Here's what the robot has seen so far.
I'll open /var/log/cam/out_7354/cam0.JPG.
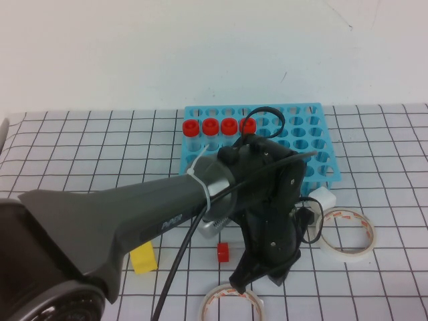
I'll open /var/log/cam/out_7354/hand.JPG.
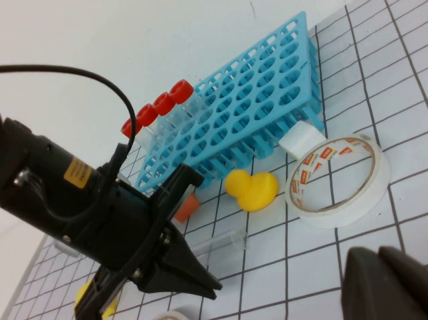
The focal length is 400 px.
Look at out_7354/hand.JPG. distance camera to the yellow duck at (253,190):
41 cm
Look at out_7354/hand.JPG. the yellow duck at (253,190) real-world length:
5 cm
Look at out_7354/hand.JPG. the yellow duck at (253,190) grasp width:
4 cm
